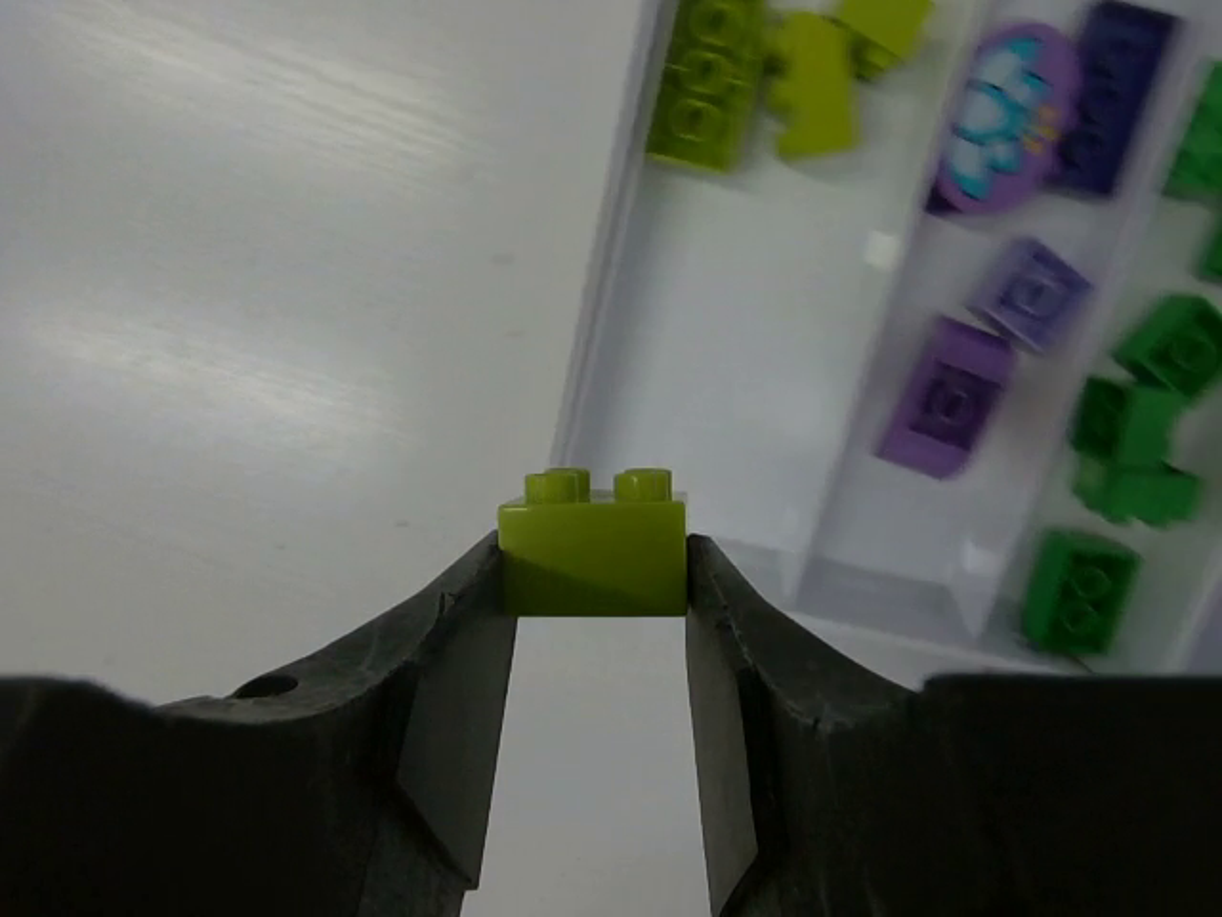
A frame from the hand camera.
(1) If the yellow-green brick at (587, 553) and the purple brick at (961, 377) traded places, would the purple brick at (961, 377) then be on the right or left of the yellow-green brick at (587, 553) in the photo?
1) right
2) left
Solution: 2
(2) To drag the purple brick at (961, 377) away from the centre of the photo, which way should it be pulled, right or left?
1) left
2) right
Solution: 2
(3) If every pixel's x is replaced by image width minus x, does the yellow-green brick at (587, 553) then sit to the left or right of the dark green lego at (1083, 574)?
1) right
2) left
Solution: 1
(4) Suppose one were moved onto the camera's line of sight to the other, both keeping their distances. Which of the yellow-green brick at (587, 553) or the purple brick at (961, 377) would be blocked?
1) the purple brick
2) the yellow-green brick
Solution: 1
